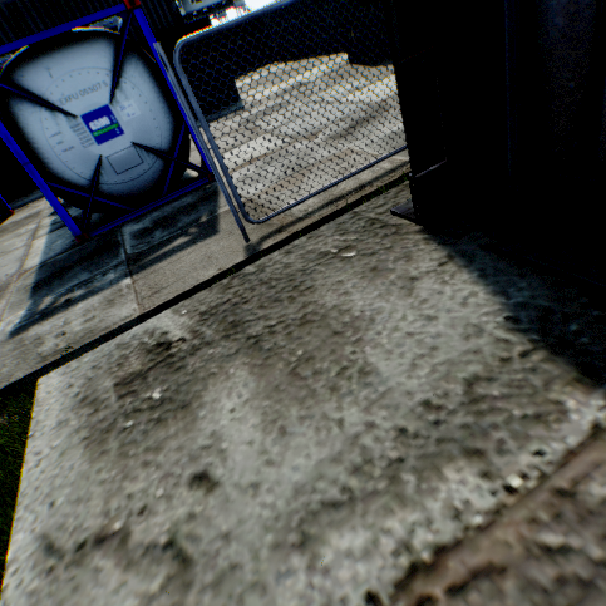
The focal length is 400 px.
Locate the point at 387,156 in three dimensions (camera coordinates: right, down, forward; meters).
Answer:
(1.17, -2.01, 5.53)

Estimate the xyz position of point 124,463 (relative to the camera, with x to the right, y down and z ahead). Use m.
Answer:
(-0.93, 0.85, 2.13)

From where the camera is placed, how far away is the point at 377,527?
145cm

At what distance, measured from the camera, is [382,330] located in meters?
2.28

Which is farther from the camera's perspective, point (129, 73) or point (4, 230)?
point (4, 230)

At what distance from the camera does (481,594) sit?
119 centimetres

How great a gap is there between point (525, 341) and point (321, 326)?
3.69ft

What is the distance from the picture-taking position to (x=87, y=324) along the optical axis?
482cm

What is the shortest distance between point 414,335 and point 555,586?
122cm

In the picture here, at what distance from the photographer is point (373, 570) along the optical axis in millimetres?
1344

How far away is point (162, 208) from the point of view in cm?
775

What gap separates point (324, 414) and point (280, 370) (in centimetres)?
45

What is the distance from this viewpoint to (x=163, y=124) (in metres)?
7.64

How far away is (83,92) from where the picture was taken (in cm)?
689

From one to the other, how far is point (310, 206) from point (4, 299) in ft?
16.8

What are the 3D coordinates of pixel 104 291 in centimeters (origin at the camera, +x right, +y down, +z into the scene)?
(-263, -15, 544)

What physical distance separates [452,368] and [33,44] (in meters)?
8.01

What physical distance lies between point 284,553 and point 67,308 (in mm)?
5042

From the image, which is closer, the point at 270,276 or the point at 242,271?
the point at 270,276

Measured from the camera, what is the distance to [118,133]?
24.0ft

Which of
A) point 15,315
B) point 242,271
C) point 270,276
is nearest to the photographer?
point 270,276

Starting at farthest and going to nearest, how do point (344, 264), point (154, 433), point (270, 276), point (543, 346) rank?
point (270, 276)
point (344, 264)
point (154, 433)
point (543, 346)

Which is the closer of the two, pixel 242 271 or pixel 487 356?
pixel 487 356
